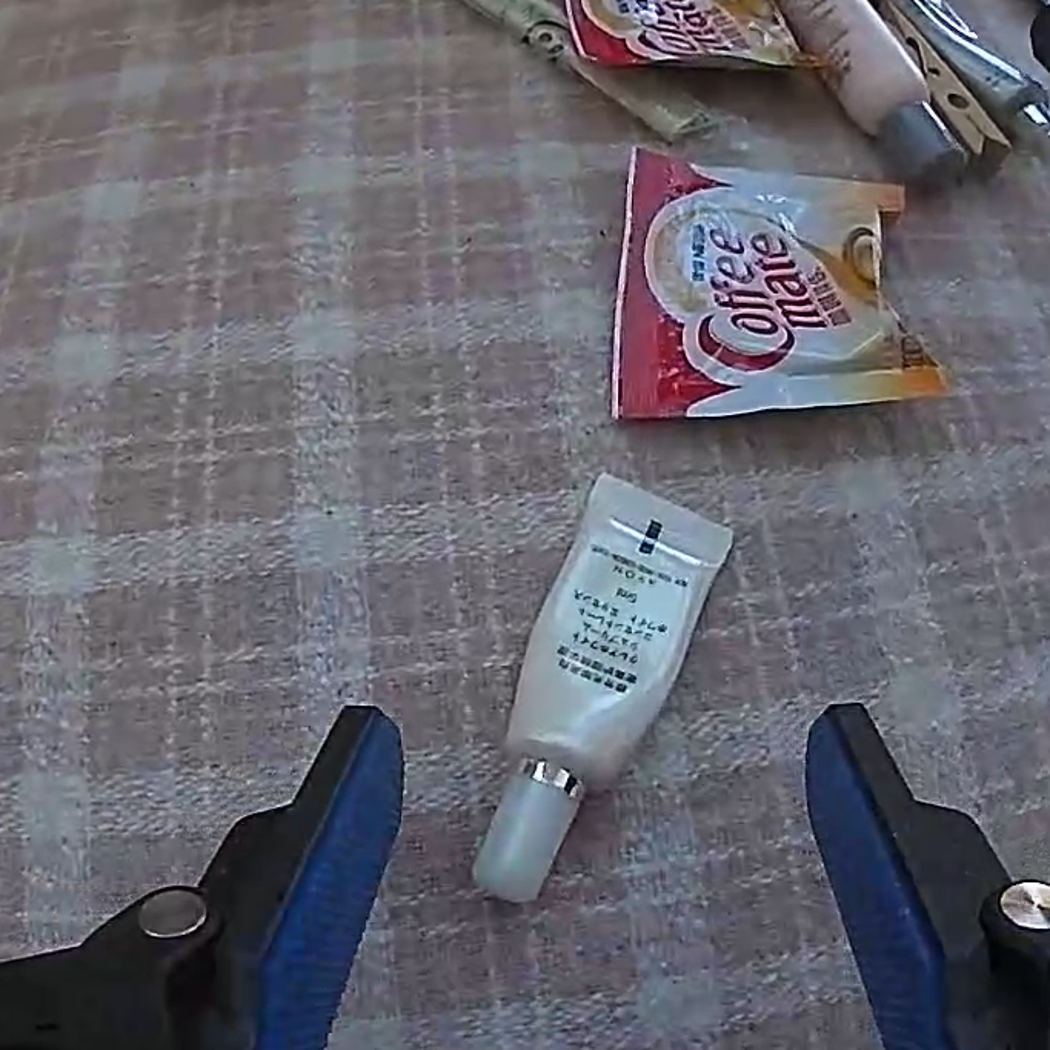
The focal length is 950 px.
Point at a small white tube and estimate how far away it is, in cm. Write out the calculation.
Location: (601, 655)
Edges: (519, 674), (649, 729)
Apparent size = √((649 − 519)² + (729 − 674)²) = 141 px
Actual size ≈ 2.0 cm
Depth = focal length × actual size / apparent size = 950 × 2.0 / 141 = 13.5 cm
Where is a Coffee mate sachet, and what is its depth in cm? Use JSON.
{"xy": [755, 289], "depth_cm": 17.8}
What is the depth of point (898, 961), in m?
0.08
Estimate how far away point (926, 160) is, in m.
0.19
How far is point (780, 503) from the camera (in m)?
0.16
